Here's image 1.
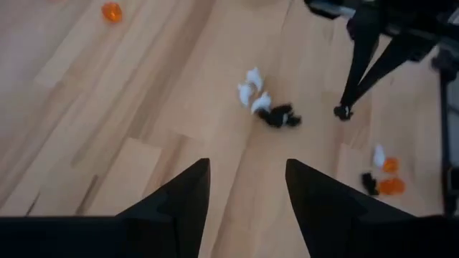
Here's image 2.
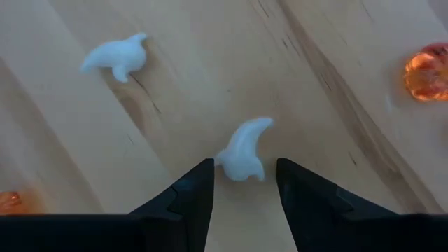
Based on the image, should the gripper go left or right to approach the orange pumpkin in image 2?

Right.

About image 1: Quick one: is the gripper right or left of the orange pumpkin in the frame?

Right.

